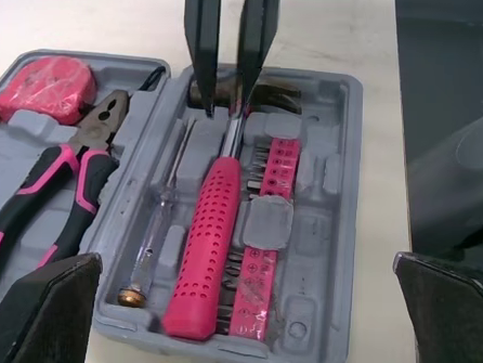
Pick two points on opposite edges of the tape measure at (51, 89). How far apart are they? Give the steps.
Physical size ≈ 6.2 cm
Edge pixels: (5, 87), (96, 92)
Size in pixels = √((96 − 5)² + (92 − 87)²) = 91 px
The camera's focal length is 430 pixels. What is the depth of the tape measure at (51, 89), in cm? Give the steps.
Distance = focal length × physical size / size in pixels = 430 × 6.2 / 91 = 29.3 cm
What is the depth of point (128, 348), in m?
0.200
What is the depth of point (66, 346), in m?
0.077
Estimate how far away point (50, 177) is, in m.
0.243
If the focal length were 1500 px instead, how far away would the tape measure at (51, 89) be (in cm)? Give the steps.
Distance = focal length × physical size / size in pixels = 1500 × 6.2 / 91 = 102.2 cm
